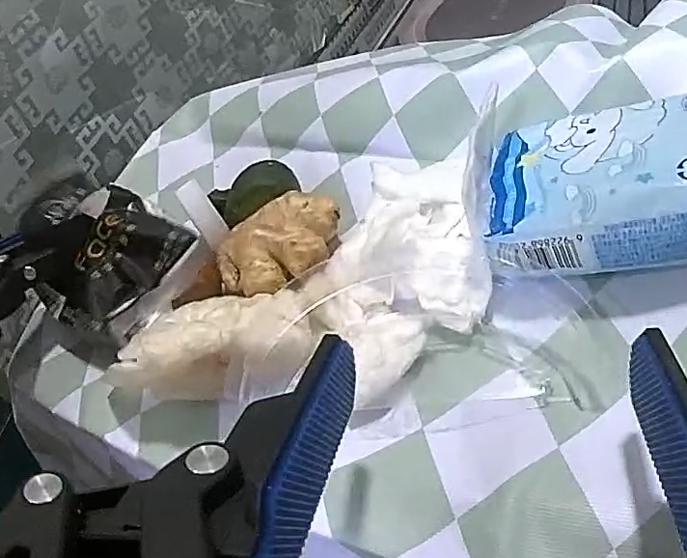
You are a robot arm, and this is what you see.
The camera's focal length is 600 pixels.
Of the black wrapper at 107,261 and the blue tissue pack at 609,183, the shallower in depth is the blue tissue pack.
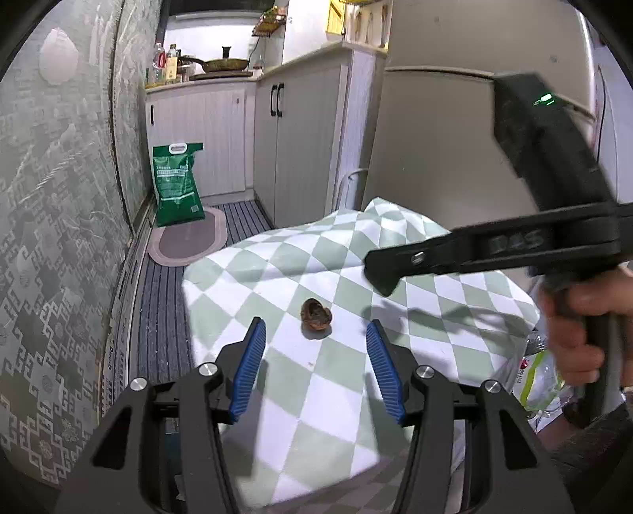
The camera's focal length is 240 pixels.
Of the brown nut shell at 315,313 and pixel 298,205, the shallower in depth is the brown nut shell at 315,313.
